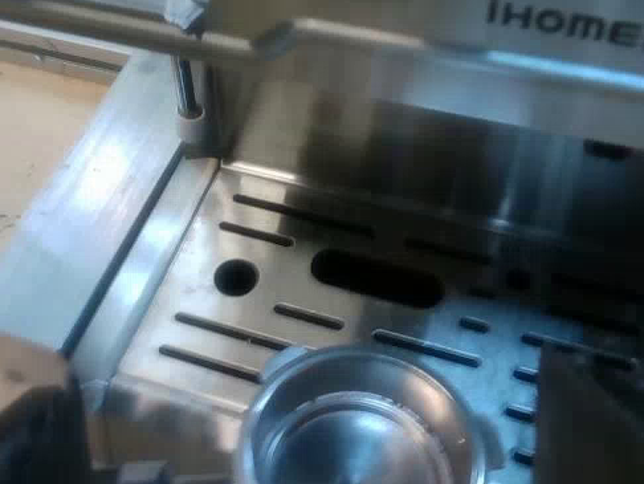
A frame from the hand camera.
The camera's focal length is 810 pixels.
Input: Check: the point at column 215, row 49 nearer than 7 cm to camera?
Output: no
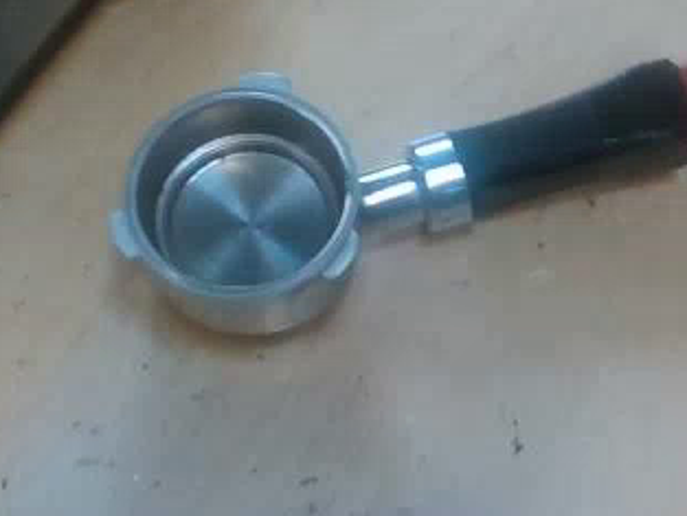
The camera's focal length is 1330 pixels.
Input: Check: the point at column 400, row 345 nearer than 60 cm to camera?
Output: yes
